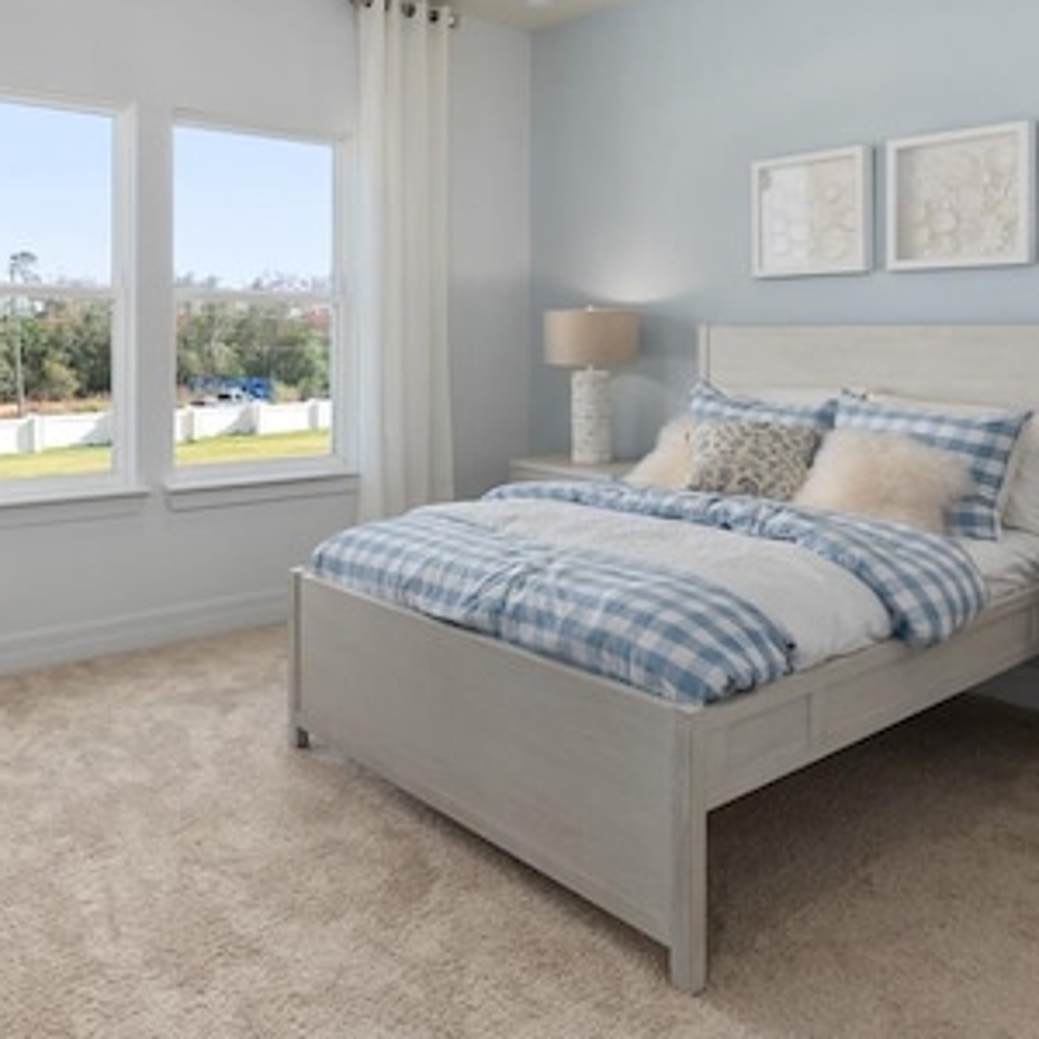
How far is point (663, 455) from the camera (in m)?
3.681
